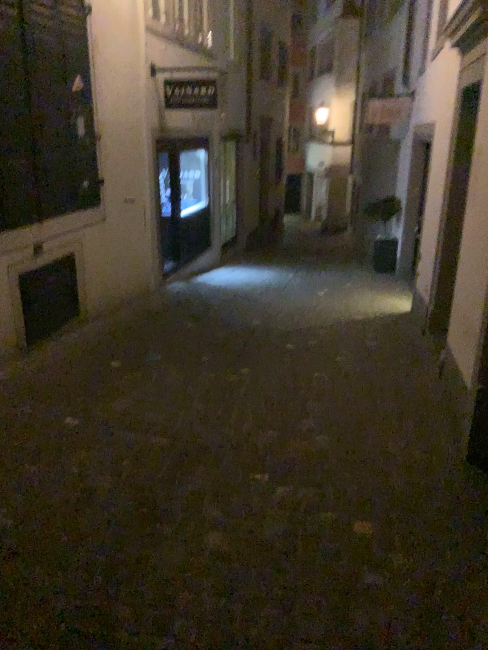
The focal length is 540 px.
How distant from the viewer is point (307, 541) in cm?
225

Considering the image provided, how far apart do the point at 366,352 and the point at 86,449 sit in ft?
7.88

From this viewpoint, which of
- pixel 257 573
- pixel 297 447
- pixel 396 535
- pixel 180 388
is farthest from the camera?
pixel 180 388

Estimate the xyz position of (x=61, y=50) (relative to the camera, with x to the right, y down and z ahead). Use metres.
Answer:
(-1.50, -2.21, 4.45)

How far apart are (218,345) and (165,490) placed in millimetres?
1908

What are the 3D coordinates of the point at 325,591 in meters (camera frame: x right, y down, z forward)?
(0.30, 0.99, 1.96)

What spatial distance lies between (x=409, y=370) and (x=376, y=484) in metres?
1.67

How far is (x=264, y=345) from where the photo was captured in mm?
4480

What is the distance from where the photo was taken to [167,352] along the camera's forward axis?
4.18m

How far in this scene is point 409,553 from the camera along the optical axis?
7.10 ft

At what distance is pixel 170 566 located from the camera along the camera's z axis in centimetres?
206

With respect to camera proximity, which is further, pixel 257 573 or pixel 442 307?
pixel 442 307

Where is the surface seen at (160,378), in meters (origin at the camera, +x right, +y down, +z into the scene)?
(-0.60, 0.44, 3.93)

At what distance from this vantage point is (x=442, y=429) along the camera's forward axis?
3.25 m

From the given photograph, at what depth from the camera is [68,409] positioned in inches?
134

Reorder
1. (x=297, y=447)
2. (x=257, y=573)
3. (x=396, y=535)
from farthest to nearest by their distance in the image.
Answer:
(x=297, y=447)
(x=396, y=535)
(x=257, y=573)

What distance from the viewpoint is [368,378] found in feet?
13.2

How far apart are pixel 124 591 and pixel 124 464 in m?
0.92

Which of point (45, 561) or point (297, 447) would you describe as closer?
point (45, 561)

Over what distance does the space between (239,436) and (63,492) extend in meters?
1.04

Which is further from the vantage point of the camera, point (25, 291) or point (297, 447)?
point (25, 291)

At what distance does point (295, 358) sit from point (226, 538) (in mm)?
2173

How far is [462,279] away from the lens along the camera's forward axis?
13.2ft
